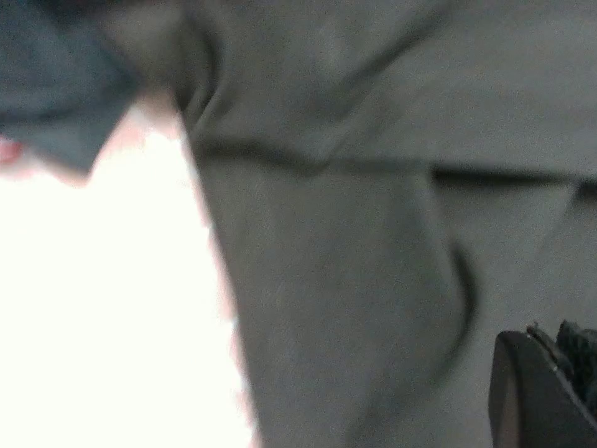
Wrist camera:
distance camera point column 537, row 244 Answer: 24.8 centimeters.
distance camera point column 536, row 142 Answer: 25.6 centimeters.
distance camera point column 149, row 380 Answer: 24.5 centimeters.
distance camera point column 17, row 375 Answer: 24.6 centimeters.
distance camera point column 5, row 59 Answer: 23.6 centimeters.
